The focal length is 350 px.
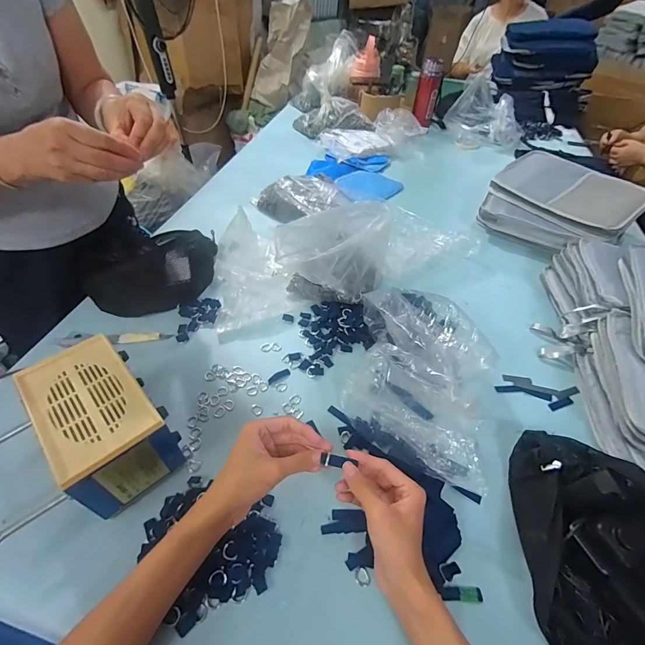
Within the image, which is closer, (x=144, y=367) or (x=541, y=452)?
(x=541, y=452)

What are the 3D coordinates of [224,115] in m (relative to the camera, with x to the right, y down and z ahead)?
(-0.647, -1.368, 2.316)

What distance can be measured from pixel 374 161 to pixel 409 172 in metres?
0.12

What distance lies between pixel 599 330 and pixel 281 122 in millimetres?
1263

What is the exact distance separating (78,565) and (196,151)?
7.304ft

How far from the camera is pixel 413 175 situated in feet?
3.80

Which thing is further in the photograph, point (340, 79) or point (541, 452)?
point (340, 79)

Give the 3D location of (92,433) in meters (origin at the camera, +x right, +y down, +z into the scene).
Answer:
(-0.257, 0.124, 0.390)

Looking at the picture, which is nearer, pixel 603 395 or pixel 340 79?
pixel 603 395

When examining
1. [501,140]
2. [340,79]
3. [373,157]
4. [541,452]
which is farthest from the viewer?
[340,79]

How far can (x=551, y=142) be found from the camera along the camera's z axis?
1390mm

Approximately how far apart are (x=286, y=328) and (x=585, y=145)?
4.943ft

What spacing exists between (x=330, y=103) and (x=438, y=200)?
56.5 cm

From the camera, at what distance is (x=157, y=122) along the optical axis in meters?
0.47

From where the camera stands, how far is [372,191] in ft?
3.40

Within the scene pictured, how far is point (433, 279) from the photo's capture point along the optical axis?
788mm

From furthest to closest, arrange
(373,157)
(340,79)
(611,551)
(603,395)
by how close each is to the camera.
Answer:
(340,79) > (373,157) > (603,395) > (611,551)

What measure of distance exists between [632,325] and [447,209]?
1.914 feet

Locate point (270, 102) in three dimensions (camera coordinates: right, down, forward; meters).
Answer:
(-0.362, -1.522, 2.425)

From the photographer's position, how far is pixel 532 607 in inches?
14.98

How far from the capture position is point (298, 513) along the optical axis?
452mm

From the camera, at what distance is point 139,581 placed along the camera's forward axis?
13.20 inches

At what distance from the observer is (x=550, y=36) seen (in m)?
1.50
